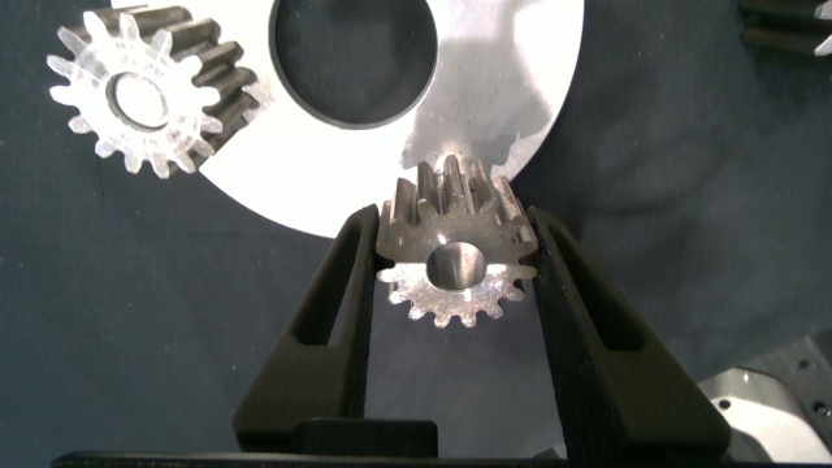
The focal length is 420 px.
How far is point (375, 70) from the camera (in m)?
0.136
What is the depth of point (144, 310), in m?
0.188
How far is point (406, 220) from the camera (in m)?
0.102
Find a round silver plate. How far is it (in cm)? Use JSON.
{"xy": [307, 167], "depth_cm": 15.0}
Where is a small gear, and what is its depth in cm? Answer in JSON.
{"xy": [458, 239], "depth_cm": 10.3}
